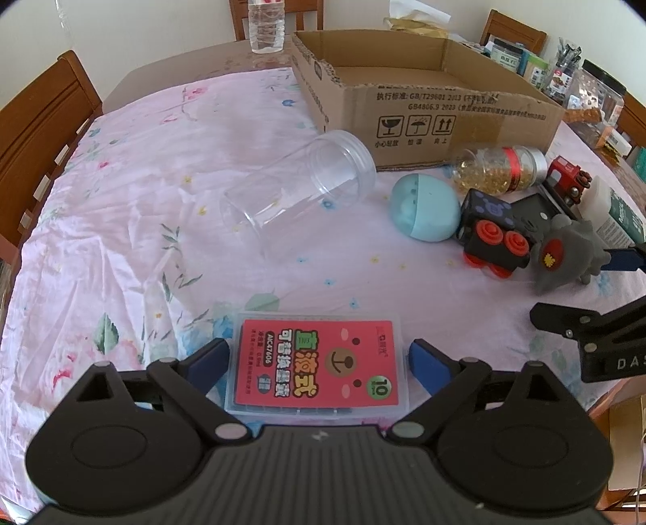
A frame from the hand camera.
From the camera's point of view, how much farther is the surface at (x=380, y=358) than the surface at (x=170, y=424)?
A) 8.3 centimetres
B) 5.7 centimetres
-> A
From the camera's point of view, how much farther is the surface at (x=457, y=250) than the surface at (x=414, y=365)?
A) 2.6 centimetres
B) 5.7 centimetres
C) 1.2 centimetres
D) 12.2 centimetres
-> B
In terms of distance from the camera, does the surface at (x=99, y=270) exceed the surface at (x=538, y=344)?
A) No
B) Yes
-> B
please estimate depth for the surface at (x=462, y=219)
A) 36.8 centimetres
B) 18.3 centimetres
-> B
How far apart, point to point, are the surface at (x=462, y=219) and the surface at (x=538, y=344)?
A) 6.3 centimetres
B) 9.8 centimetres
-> B
